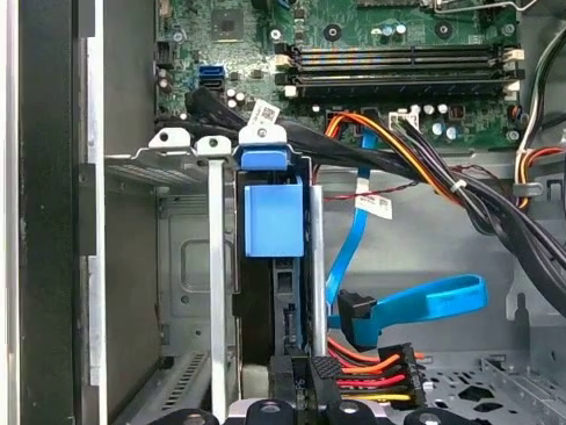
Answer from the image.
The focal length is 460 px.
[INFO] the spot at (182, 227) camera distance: 32 cm.
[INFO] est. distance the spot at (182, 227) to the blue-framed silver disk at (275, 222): 17 cm.
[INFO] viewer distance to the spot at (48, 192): 15 cm.
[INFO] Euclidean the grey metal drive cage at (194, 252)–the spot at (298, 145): 12 cm.
